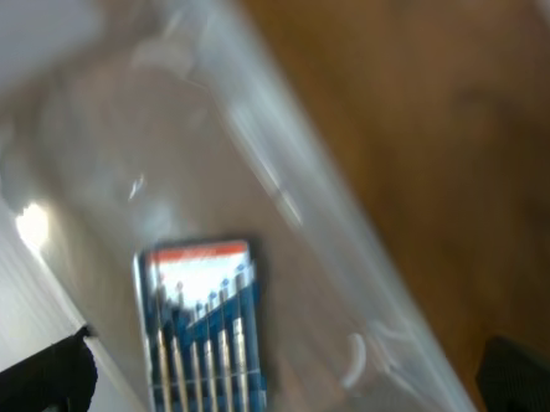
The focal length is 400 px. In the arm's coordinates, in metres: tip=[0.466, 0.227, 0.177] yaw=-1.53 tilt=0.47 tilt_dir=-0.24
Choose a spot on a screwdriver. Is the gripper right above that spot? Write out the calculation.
Screwdriver: at (225, 293)
Spot straight below the gripper: (246, 278)
Gap right in the picture ≈ -0.014 m
Gap up in the picture ≈ -0.009 m
Picture right, in the arm's axes = (cos(yaw), sin(yaw)) = (cos(-1.53), sin(-1.53)) = (0.041, -0.999)
Picture up, in the arm's axes = (-sin(yaw), cos(yaw)) = (0.999, 0.041)
Move = gap right × picture right + gap up × picture up = -0.014 × (0.041, -0.999) + (-0.009) × (0.999, 0.041) = (-0.010, 0.014) m
New position = tip + move = (0.466, 0.227) + (-0.010, 0.014) = (0.456, 0.241) m
Length of the move = √((-0.010)² + 0.014²) = 0.017 m
Lined up (within 0.02 m)? 0.017 < 0.02, so yes
